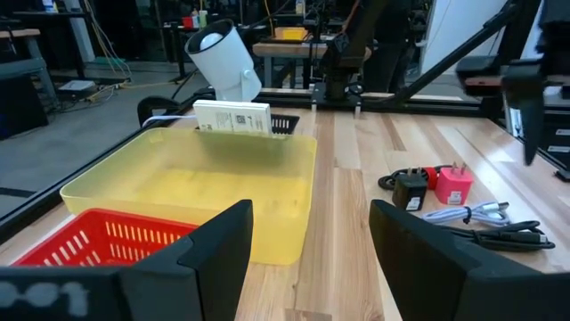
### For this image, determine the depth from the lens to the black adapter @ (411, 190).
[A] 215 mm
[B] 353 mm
B

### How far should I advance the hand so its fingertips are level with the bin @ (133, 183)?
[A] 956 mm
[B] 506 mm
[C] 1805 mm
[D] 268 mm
D

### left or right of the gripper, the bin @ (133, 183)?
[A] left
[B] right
A

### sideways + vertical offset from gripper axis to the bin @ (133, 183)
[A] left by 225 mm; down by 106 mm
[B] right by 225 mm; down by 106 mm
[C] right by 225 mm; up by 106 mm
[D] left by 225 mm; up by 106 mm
A

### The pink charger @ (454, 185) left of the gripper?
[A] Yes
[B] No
B

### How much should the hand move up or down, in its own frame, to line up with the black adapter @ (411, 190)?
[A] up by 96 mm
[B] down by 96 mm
B

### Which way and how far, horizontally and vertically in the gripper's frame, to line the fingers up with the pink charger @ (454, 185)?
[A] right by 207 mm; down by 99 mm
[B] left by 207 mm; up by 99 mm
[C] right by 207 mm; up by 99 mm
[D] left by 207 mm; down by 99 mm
A

